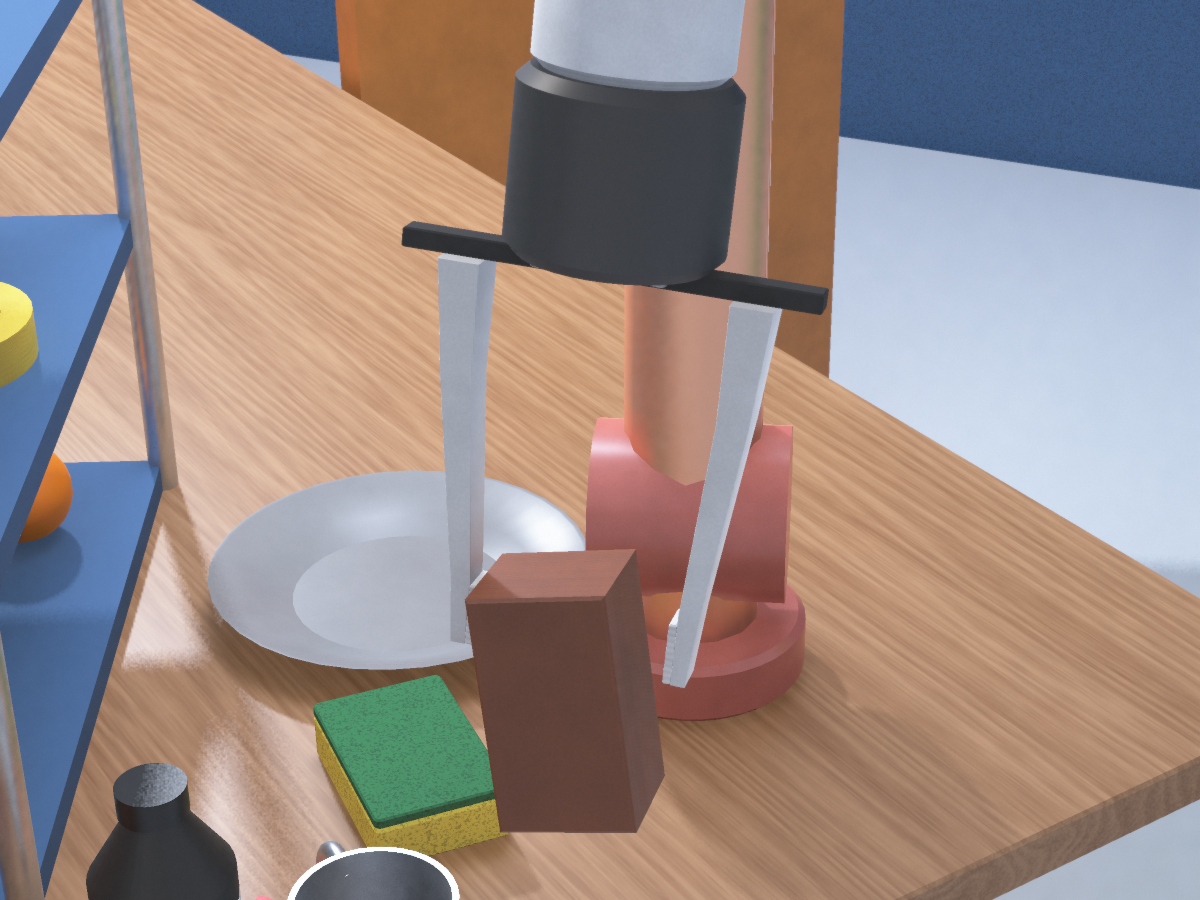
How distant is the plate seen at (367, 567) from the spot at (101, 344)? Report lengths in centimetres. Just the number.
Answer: 39
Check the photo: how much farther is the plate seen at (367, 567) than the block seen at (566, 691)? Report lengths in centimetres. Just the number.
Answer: 69
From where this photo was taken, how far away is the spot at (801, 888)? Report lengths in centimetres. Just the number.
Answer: 108
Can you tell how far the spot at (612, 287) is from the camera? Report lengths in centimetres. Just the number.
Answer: 170
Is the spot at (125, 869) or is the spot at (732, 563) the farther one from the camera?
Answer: spot at (732, 563)
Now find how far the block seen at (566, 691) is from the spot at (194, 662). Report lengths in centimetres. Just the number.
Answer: 65
